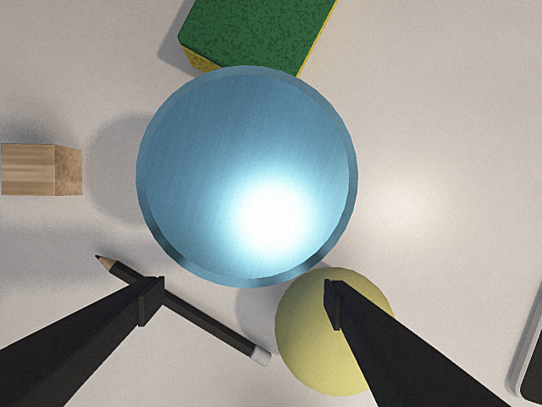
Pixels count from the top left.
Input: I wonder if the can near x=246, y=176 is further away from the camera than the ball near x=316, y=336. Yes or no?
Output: no
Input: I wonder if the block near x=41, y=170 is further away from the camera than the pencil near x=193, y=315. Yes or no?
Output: no
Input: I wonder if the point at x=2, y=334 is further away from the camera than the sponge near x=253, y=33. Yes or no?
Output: yes
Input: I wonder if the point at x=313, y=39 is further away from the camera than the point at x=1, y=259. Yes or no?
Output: no
